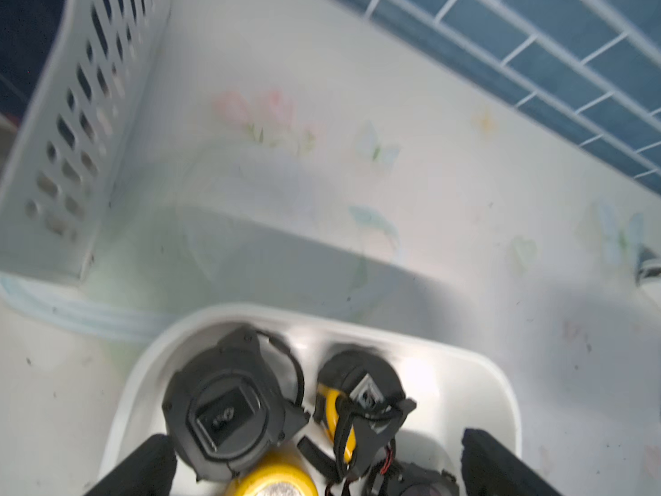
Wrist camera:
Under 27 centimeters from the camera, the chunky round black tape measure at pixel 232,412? yes
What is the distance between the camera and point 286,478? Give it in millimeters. I'd say 180 millimeters.
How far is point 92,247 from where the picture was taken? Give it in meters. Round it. I'd say 0.18 meters.
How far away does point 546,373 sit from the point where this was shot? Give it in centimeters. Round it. Somewhere near 33 centimeters.
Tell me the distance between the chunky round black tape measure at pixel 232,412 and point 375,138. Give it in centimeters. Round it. roughly 24 centimeters
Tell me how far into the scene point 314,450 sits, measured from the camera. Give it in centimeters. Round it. The camera is 19 centimeters from point 314,450.
